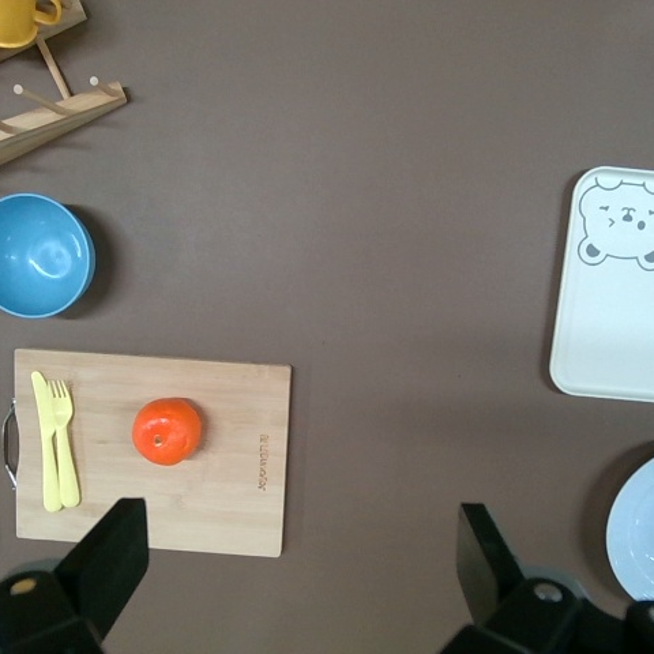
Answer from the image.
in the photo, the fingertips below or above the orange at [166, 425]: Below.
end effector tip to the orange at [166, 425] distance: 0.448 metres.
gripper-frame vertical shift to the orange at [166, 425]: Down by 0.075 metres.
